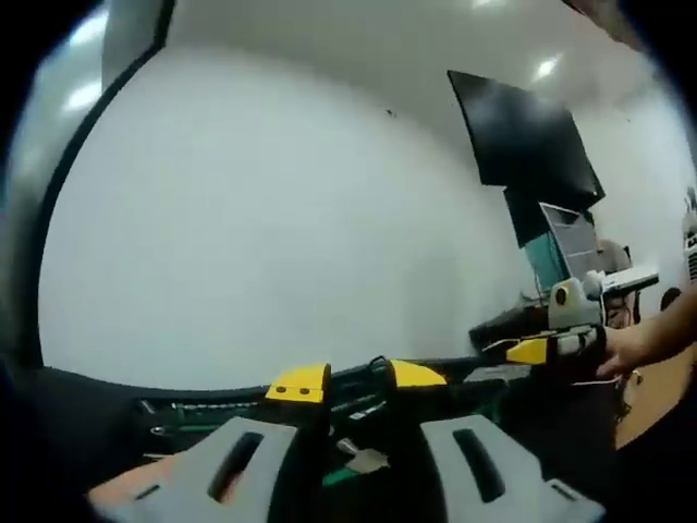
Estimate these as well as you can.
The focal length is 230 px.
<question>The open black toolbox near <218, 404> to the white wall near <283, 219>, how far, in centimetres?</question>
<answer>57.8cm</answer>
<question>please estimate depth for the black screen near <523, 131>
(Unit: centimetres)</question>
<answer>45.2cm</answer>
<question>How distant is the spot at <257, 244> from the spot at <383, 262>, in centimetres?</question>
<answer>49.2cm</answer>
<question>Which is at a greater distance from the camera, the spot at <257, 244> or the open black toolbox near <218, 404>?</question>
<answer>The spot at <257, 244></answer>
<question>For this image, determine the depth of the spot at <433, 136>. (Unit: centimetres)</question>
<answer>158.5cm</answer>
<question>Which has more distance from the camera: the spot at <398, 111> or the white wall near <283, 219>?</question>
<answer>The spot at <398, 111></answer>
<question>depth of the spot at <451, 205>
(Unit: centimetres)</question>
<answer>135.7cm</answer>
